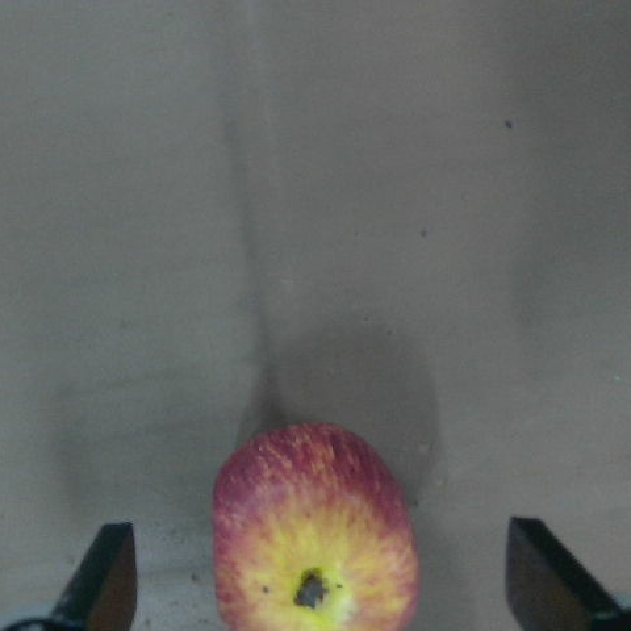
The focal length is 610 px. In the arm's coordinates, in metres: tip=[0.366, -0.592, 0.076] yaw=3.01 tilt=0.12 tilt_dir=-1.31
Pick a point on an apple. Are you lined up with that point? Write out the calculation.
Apple: at (314, 539)
Spot straight below the gripper: (316, 526)
Error right in the picture ≈ -0.001 m
Error up in the picture ≈ -0.003 m
Picture right, in the arm's axes = (cos(yaw), sin(yaw)) = (cos(3.01), sin(3.01)) = (-0.991, 0.131)
Picture up, in the arm's axes = (-sin(yaw), cos(yaw)) = (-0.131, -0.991)
Move = error right × picture right + error up × picture up = -0.001 × (-0.991, 0.131) + (-0.003) × (-0.131, -0.991) = (0.001, 0.003) m
Goal = tip + move = (0.366, -0.592) + (0.001, 0.003) = (0.367, -0.589) m
Distance to move = √(0.001² + 0.003²) = 0.003 m
Lined up (within 0.02 m)? 0.003 < 0.02, so yes
